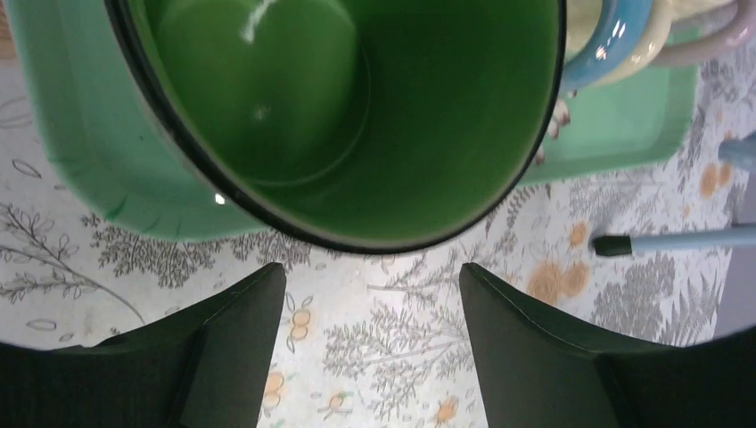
Prompt: Does the handle at (623, 20) appear somewhere other than left of the photo's centre?
Response: yes

Prompt: Which direction, left or right, in the camera's frame, would you tell someone to slide the handle at (623, 20) so it sits level with the gripper side to side?
Response: left

